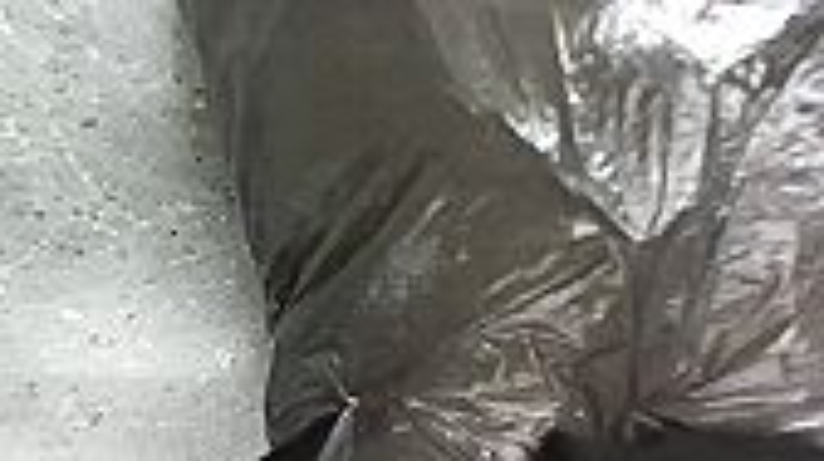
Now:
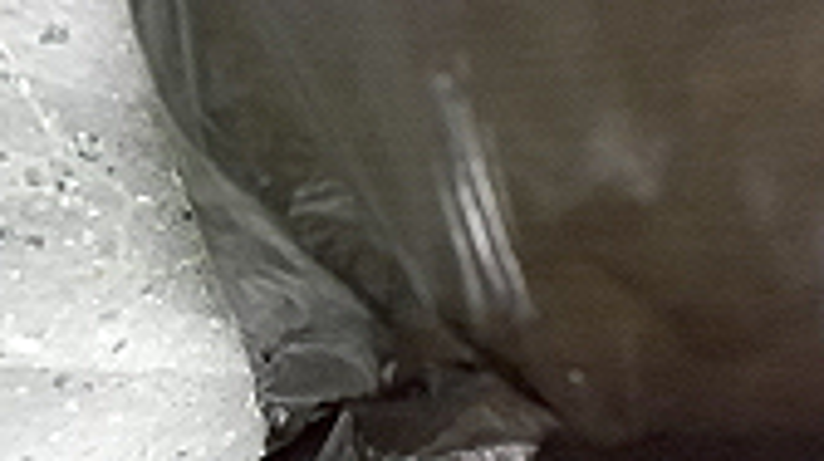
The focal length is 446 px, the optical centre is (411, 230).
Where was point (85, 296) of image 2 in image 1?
[109, 285]
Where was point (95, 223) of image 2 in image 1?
[115, 240]
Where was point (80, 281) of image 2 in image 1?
[106, 276]
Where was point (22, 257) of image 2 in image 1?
[70, 261]
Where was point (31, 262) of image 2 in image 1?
[76, 264]
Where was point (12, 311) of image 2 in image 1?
[65, 294]
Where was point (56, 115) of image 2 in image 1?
[90, 173]
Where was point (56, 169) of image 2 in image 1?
[90, 206]
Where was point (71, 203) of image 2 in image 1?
[99, 227]
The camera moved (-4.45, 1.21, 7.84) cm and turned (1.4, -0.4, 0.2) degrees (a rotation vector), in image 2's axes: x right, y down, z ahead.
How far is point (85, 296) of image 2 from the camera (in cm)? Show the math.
Match in image 1: (109, 285)
Lens distortion: small
Without the rotation = (109, 285) rotated by (-1.4, 0.4, -0.2) degrees = (113, 297)
Shift in x = 113 - 85 = 28 px
Pixels from centre = 113 - 411 = -298 px
Depth = (focal length * move right - pixels from centre * move ahead) / shift = (446 * (-4.45) - (-298) * 7.84) / 28 = (-1984.7 - (-2336.32)) / 28 = 351.62 / 28 = 12.6 cm
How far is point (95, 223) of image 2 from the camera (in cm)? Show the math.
Match in image 1: (115, 240)
Lens distortion: small
Without the rotation = (115, 240) rotated by (-1.4, 0.4, -0.2) degrees = (119, 252)
Shift in y = 252 - 223 = 29 px
Pixels from centre = 252 - 230 = 22 px
Depth = (focal length * move down - pixels from centre * move ahead) / shift = (446 * 1.21 - 22 * 7.84) / 29 = (539.66 - 172.48) / 29 = 367.18 / 29 = 12.7 cm
